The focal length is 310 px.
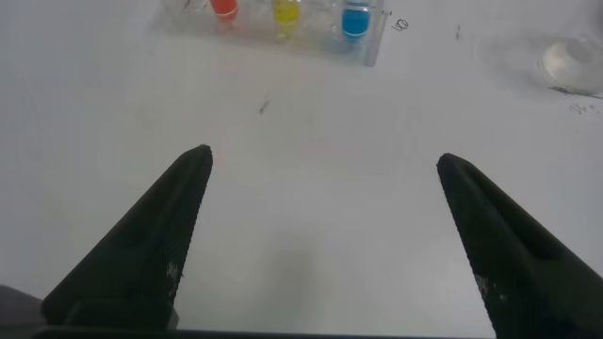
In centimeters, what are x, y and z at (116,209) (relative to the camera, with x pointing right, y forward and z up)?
(-17.5, 29.1, -3.5)

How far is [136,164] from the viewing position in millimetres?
308

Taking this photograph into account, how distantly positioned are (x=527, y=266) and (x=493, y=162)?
9.52 inches

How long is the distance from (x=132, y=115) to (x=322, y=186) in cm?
22.4

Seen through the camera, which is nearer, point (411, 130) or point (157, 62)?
point (411, 130)

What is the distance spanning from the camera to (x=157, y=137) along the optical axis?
31.9cm

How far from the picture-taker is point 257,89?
33.2cm

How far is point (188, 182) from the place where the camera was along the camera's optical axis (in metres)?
0.096

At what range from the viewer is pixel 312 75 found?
333 mm

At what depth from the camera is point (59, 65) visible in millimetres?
373

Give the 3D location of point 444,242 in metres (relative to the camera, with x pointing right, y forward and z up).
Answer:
(0.121, 0.254, -0.058)

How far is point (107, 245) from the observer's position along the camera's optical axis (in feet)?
0.243

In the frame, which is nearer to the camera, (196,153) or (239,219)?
(196,153)

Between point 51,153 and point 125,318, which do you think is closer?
point 125,318

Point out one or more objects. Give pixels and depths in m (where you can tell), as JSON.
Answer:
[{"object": "red tube", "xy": [224, 8]}, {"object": "beaker", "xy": [570, 61]}, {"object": "yellow tube", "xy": [285, 13], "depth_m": 0.311}]

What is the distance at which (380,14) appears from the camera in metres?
0.358

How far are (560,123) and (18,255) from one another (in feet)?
1.714

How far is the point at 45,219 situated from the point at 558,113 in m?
0.505
